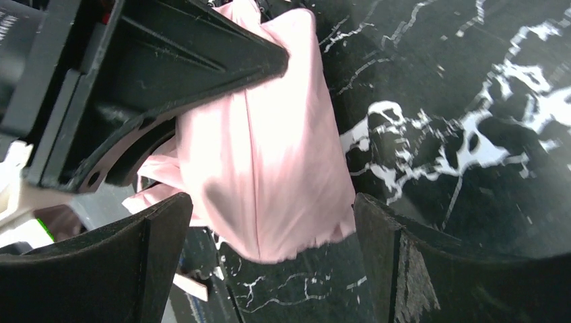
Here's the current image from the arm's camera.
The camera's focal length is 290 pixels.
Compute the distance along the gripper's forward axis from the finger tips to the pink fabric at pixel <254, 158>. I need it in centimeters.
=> 1.5cm
